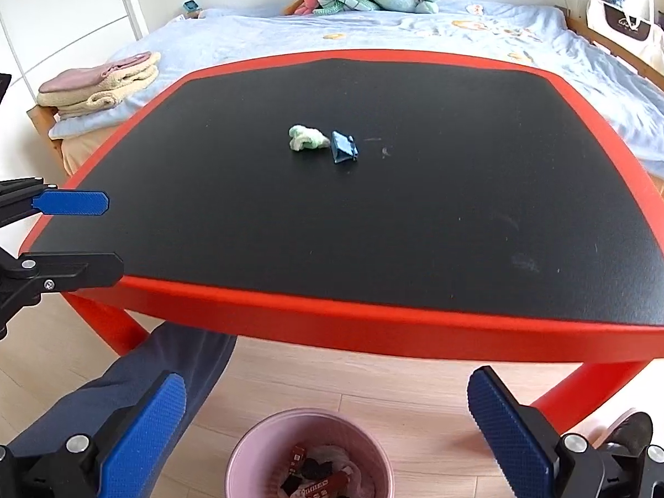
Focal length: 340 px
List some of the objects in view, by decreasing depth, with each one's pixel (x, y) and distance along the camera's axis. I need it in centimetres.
folded blanket: [109, 98]; 68.1 cm
folded blanket: [70, 79]; 67.5 cm
folded blanket: [116, 79]; 66.6 cm
red candy wrapper: [298, 453]; 51.7 cm

